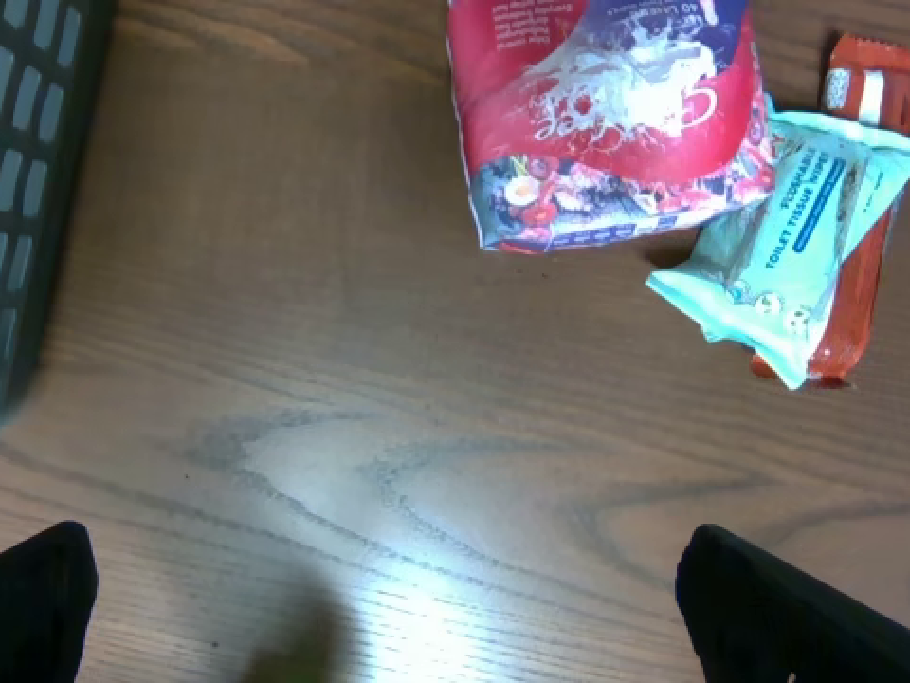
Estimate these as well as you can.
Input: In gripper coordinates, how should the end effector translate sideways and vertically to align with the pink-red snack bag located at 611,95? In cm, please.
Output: Move 9.8 centimeters to the right and 5.1 centimeters up.
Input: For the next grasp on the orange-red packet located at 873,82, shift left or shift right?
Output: Right, that's it.
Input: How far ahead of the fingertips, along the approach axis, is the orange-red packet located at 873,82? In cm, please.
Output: Estimated 25.4 centimeters.
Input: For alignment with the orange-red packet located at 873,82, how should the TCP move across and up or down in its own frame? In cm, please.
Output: To line the gripper up with the orange-red packet located at 873,82 in its own frame, it should move 24.0 centimeters to the right and 5.5 centimeters up.
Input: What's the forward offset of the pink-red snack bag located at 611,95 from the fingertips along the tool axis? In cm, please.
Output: Approximately 21.1 centimeters.
